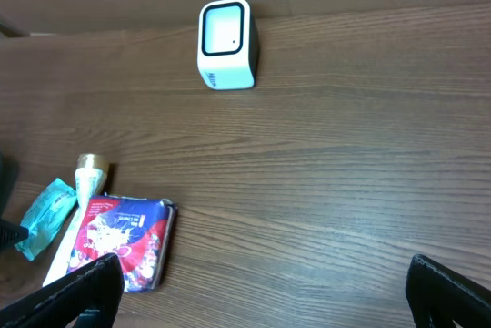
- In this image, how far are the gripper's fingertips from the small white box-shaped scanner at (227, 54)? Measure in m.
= 0.427
